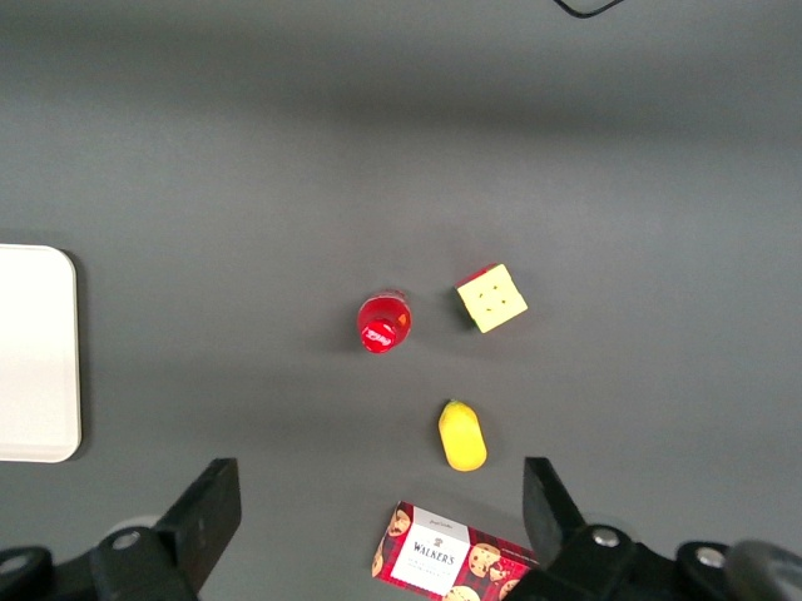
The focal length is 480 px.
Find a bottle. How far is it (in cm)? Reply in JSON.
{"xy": [385, 316], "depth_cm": 42.4}
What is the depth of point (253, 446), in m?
0.586
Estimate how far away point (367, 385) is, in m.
0.579
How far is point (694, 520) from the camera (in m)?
0.598
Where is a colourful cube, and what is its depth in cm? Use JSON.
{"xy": [491, 297], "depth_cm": 52.0}
